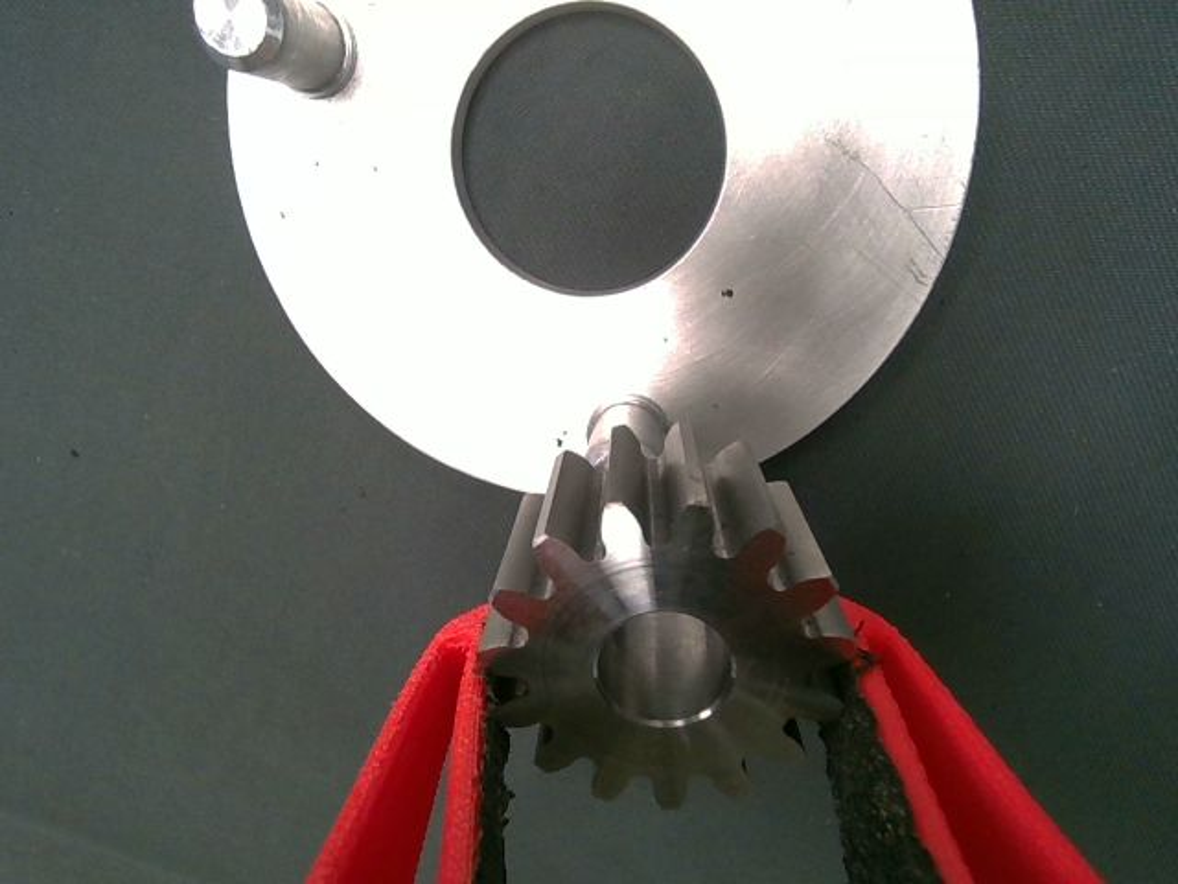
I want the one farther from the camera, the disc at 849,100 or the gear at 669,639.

the disc

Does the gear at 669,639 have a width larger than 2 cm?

yes

